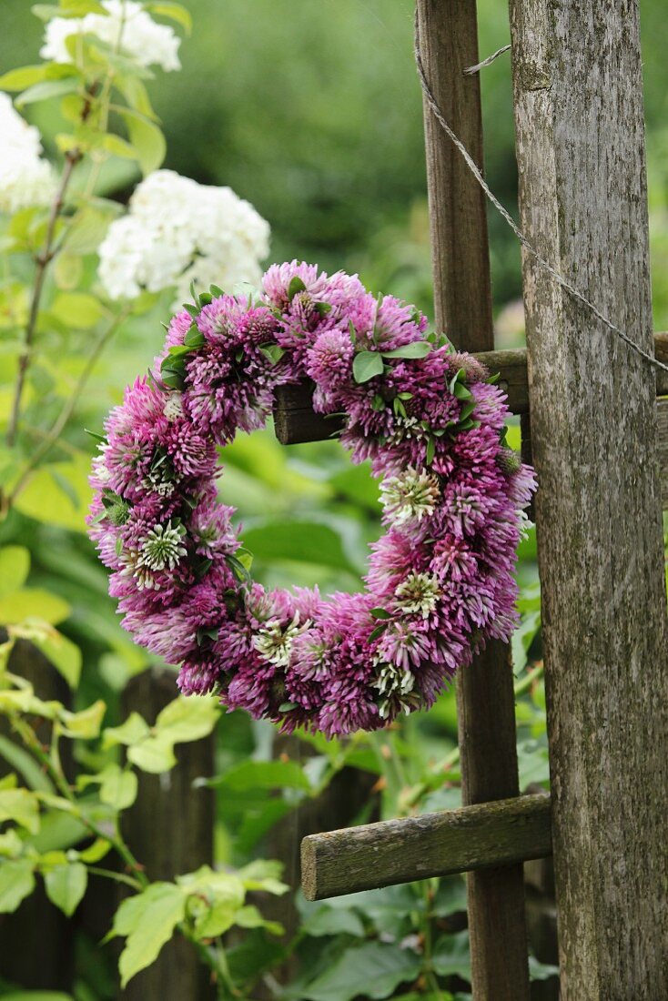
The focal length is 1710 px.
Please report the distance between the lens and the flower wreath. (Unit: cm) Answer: Approx. 86.9 cm
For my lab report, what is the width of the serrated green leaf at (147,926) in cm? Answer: Approx. 3.6 cm
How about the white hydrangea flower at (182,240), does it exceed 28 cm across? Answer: No
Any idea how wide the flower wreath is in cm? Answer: Approx. 23.0 cm
